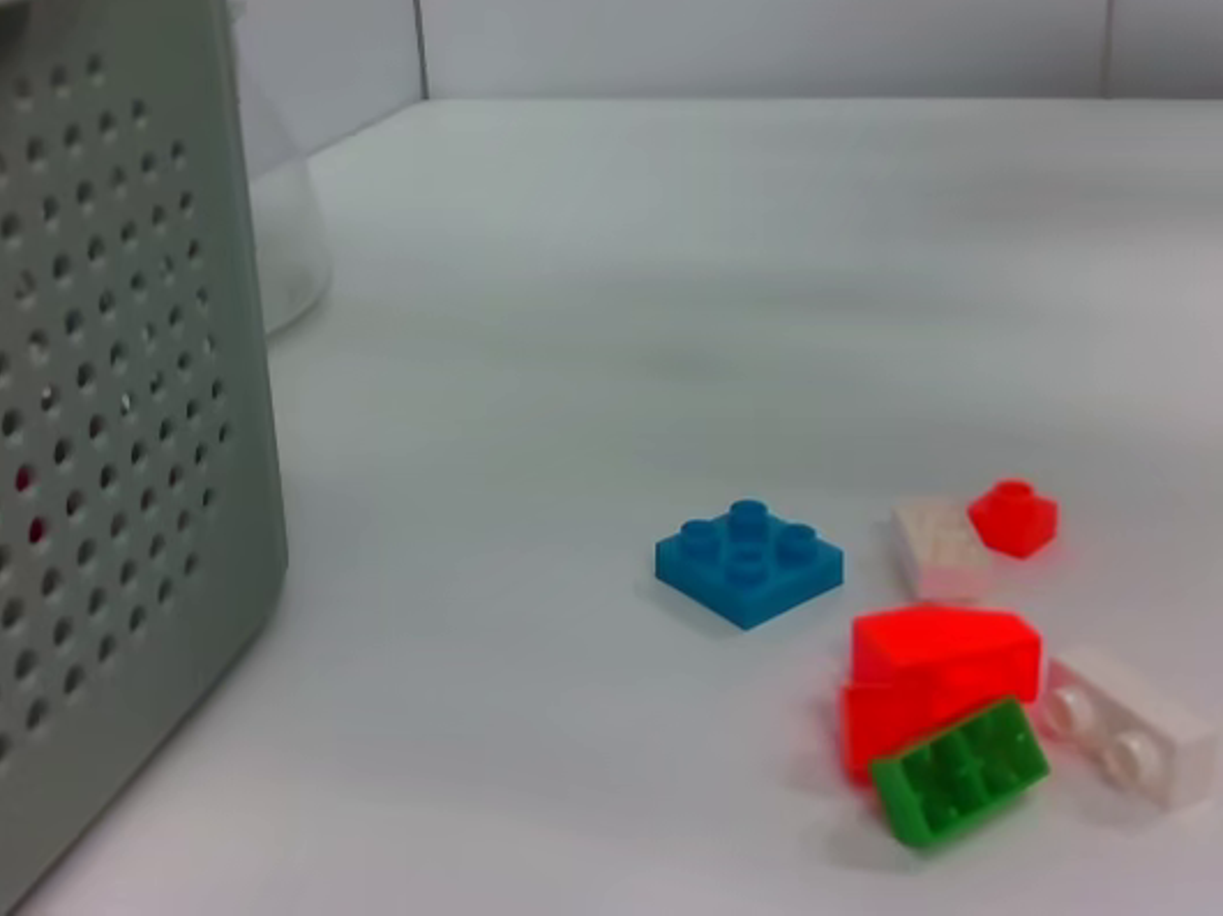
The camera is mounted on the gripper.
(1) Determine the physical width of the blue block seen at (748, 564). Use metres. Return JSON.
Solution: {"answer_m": 0.033}
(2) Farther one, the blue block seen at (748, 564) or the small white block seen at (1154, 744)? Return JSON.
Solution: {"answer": "blue block"}
